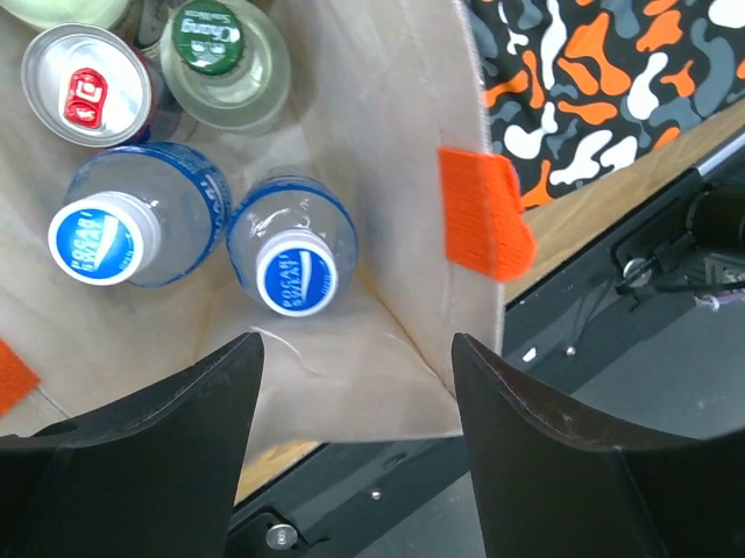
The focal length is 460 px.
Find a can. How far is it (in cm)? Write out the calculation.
Location: (87, 87)
Edge pixels: (66, 138), (138, 55)
Size in the image = √((138 − 66)² + (138 − 55)²) = 110 px
True size ≈ 5.1 cm
Depth = focal length × true size / size in the image = 460 × 5.1 / 110 = 21.3 cm
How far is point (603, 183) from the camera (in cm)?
41.0
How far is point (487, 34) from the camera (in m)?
0.318
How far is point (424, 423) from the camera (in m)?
0.158
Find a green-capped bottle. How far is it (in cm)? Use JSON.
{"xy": [210, 41], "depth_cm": 17.5}
